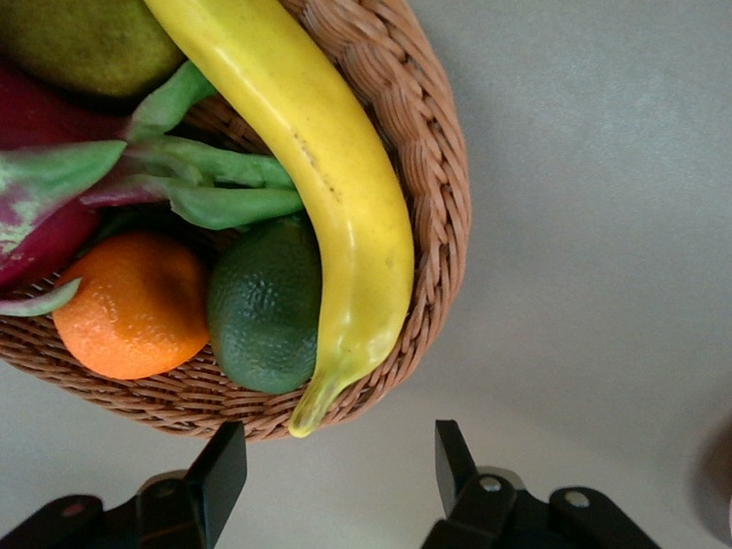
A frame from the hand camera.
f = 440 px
- does the gripper's pointing line pass within 2.8 centimeters of the green fruit @ <265, 286>
- nope
- I need to center on the wicker basket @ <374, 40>. Shift left or right?
- From what I can see, right.
- How far are you from the banana? Measure from the fingertips. Measure in centimetres.
- It measures 14.3 centimeters.
- How far ahead, along the approach direction, is the green fruit @ <265, 286> from the gripper fingers? Measure in centimetres.
- Estimated 2.7 centimeters.
